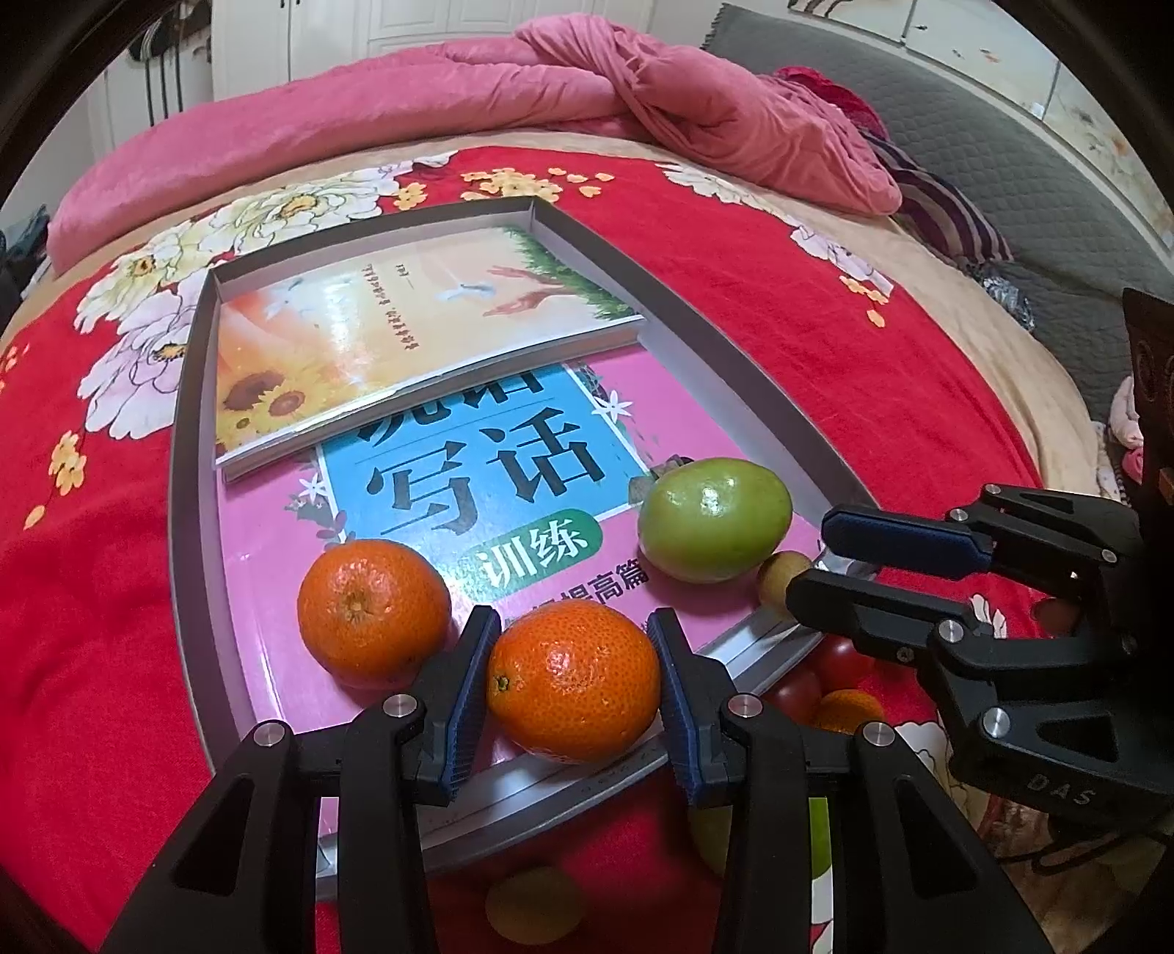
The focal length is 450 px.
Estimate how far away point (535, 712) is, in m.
0.09
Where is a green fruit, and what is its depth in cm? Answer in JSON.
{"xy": [715, 518], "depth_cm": 12.8}
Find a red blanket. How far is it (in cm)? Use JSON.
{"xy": [772, 296], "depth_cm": 27.3}
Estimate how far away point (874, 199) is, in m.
0.53
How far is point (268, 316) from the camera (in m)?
0.18
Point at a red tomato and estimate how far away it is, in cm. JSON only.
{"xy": [833, 660], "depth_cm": 13.3}
